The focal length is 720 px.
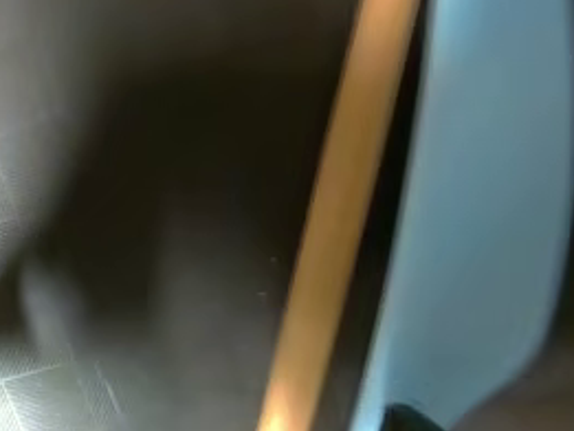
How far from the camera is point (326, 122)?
0.103 metres

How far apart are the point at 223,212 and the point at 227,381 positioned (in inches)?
1.06

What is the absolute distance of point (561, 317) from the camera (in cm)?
11.6

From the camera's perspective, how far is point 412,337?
0.364 ft

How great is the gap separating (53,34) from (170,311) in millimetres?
44

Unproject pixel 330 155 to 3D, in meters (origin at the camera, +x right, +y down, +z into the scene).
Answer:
(0.006, -0.008, 0.103)

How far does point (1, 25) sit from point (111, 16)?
0.051ft

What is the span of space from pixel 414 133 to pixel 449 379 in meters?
0.038

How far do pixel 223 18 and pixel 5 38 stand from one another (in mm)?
31

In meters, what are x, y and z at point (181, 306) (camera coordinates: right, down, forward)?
(-0.016, 0.014, 0.107)

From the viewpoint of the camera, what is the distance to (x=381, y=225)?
0.352 ft

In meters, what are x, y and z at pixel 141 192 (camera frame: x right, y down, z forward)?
(-0.021, -0.003, 0.103)

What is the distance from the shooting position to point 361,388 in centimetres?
11.4

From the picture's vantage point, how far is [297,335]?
0.361ft

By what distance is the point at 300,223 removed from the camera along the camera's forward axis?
4.20 inches

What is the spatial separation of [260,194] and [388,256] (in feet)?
0.068

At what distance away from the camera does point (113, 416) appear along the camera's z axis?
0.111 metres

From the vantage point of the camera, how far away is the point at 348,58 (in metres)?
0.101
